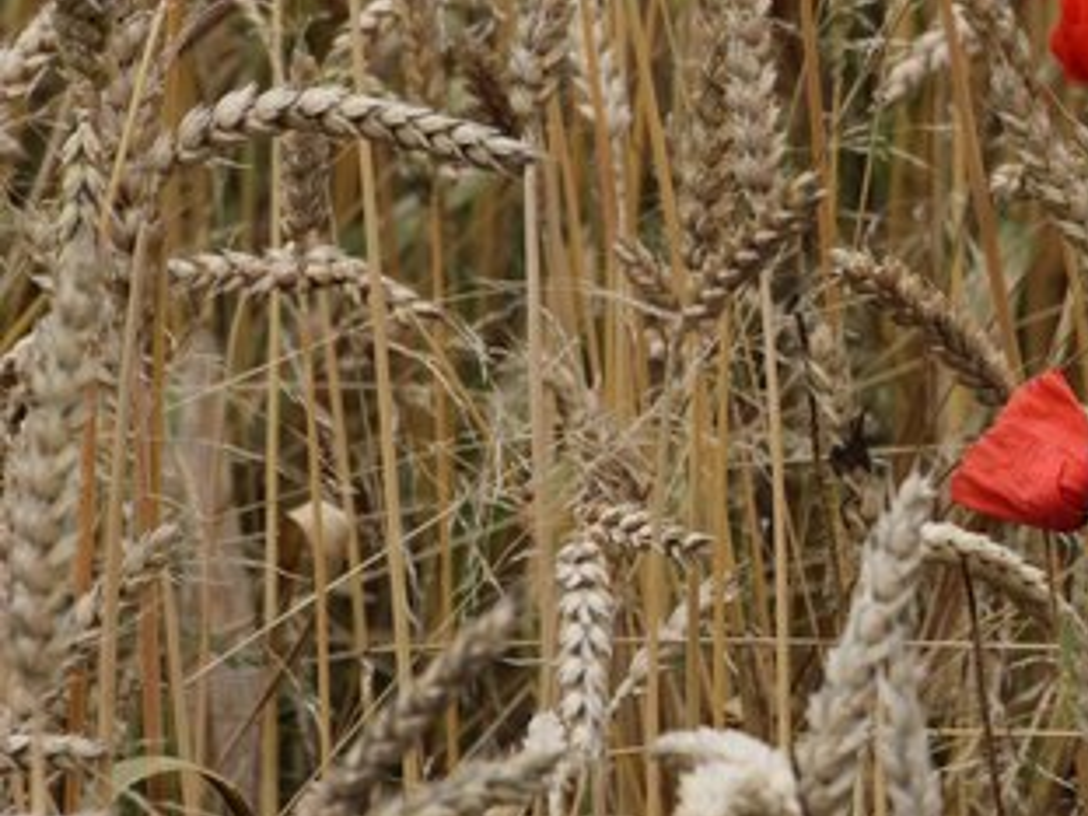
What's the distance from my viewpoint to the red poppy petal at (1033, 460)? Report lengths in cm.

124.2

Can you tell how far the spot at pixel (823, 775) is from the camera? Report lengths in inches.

40.3

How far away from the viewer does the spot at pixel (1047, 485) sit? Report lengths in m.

1.241

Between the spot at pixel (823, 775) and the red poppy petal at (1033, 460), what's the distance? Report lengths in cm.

23.0

